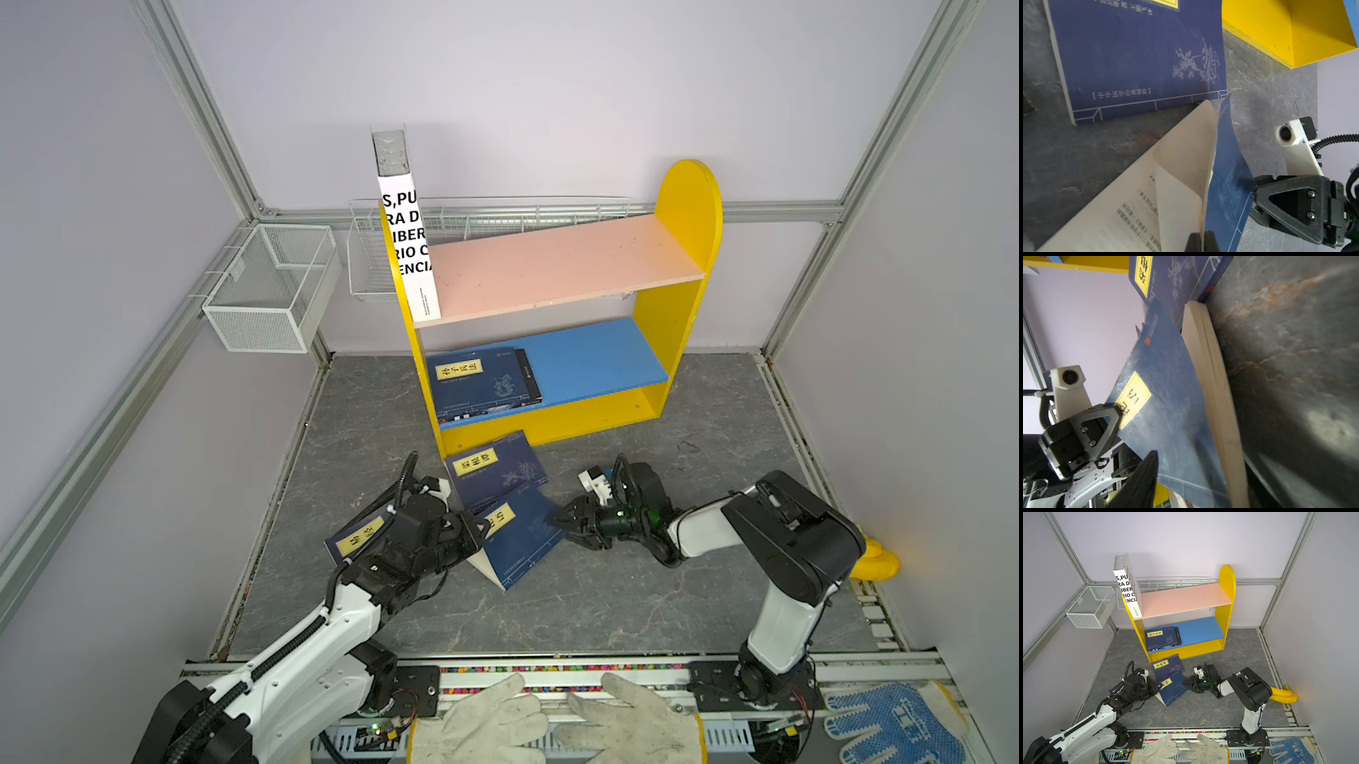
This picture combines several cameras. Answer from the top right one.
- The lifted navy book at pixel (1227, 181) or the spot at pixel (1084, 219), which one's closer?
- It's the spot at pixel (1084, 219).
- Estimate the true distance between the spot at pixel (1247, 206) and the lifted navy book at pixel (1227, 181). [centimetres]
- 3.8 cm
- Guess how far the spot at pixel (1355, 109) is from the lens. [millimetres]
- Its depth is about 624 mm.
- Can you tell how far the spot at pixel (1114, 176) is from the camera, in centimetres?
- It's roughly 15.1 cm from the lens.
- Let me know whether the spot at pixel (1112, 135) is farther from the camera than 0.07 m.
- Yes.
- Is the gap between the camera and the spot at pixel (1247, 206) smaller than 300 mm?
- Yes.
